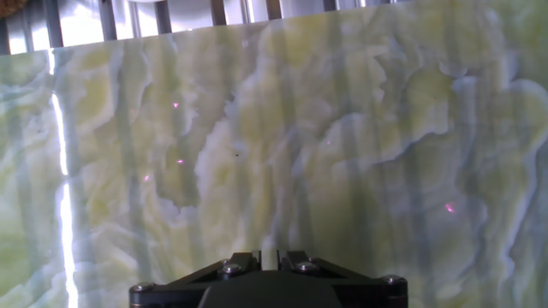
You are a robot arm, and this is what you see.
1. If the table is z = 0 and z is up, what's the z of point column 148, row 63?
Its height is 0.0 centimeters.
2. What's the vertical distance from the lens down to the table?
The camera is at 27.8 centimeters.
